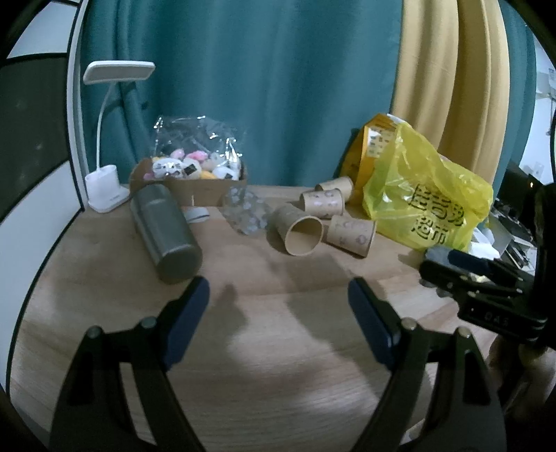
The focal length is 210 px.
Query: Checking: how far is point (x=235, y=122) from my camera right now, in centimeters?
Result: 47 centimeters
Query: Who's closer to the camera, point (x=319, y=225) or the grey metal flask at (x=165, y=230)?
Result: the grey metal flask at (x=165, y=230)
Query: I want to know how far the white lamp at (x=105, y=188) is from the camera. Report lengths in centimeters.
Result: 37 centimeters
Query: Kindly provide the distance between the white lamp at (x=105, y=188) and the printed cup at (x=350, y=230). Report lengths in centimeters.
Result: 54 centimeters
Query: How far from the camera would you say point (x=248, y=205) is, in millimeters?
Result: 363 millimeters
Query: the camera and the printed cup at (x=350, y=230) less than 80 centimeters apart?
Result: yep
